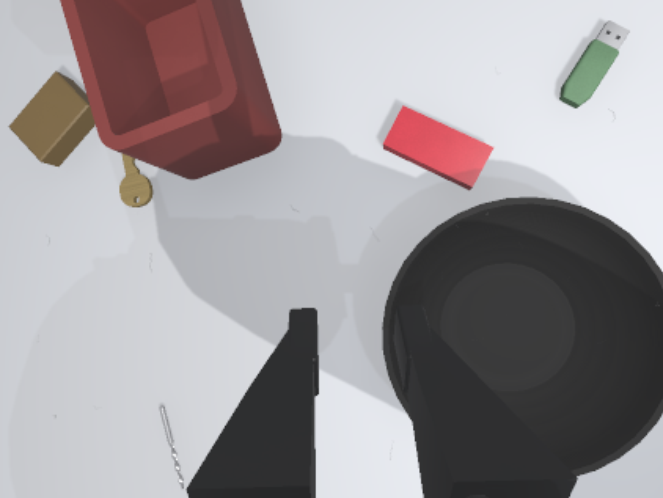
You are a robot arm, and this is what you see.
Question: What depth does the camera see the bin at [167, 60] at?
Answer: about 282 millimeters

Question: Could you estimate how far the block at [437, 148] is from the camera?
Answer: about 249 millimeters

Question: What's the straight distance from the bin at [167, 60] over to the key at [134, 184]?
Answer: about 77 millimeters

